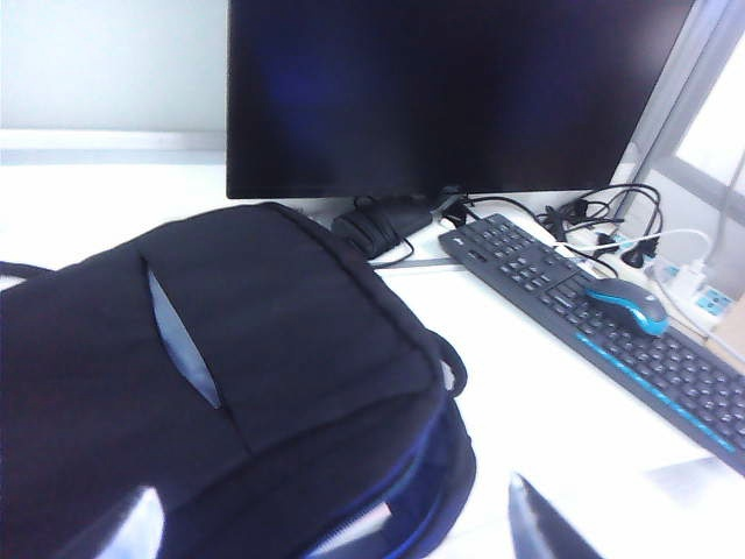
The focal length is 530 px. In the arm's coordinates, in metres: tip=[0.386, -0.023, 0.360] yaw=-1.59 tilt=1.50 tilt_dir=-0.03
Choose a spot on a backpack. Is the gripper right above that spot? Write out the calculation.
Backpack: pixel (232, 374)
Where the gripper would land: below the picture
Error right in the picture ≈ -0.057 m
Error up in the picture ≈ 0.181 m
Picture right, in the arm's axes = (cos(yaw), sin(yaw)) = (cos(-1.59), sin(-1.59)) = (-0.019, -1.000)
Picture up, in the arm's axes = (-sin(yaw), cos(yaw)) = (1.000, -0.019)
Move = error right · picture right + error up · picture up = -0.057 · (-0.019, -1.000) + 0.181 · (1.000, -0.019) = (0.182, 0.054) m
Goal = tip + move = (0.386, -0.023) + (0.182, 0.054) = (0.568, 0.031) m
Distance to move = √(0.182² + 0.054²) = 0.190 m
Lined up (within 0.02 m)? 0.190 ≥ 0.02, so no
